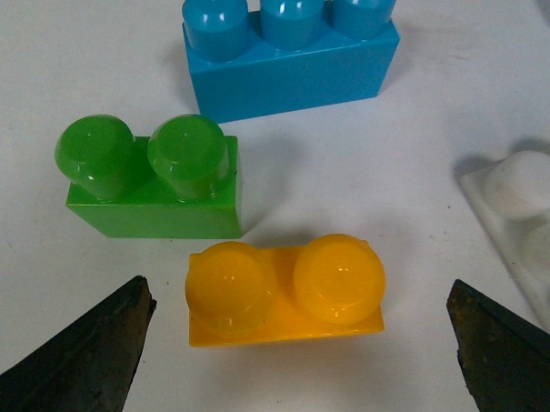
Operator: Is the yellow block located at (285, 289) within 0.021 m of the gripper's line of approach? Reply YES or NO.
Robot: YES.
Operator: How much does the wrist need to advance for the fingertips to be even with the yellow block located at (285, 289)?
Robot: 11 mm ahead.
